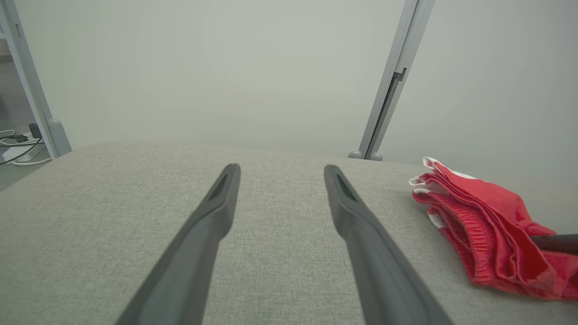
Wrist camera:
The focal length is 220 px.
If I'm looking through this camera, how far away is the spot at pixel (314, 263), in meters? 0.200
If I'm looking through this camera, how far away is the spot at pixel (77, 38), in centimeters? 54.4
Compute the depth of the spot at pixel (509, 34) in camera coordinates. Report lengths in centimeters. 53.3
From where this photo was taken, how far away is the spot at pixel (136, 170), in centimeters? 30.1
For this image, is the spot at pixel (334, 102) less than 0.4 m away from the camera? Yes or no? No
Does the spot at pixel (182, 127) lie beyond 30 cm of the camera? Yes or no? Yes
